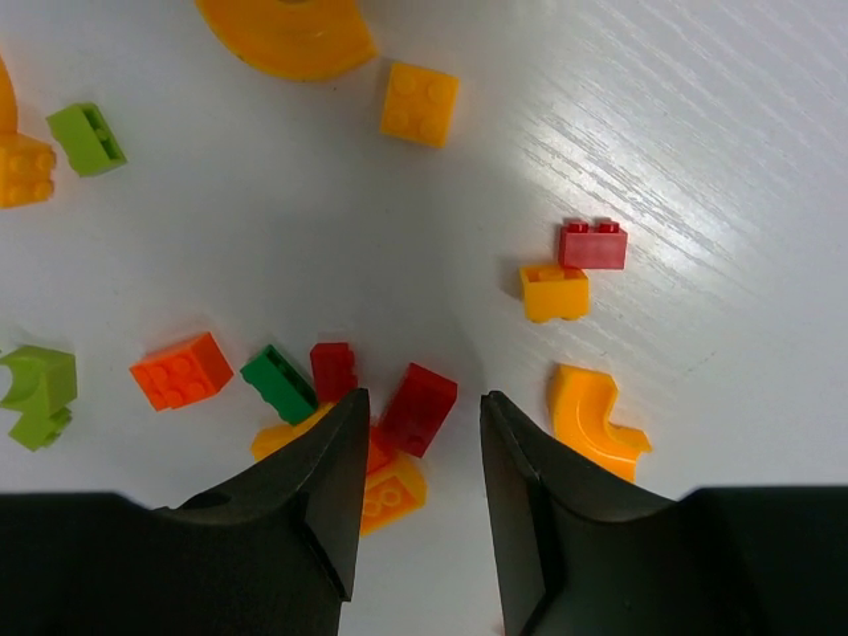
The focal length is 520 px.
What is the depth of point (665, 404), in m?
0.155
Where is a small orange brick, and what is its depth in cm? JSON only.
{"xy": [183, 374], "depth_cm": 14.7}
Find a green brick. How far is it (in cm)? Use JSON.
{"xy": [81, 131], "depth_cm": 13.1}
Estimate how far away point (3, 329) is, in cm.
16.1
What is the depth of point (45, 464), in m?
0.179
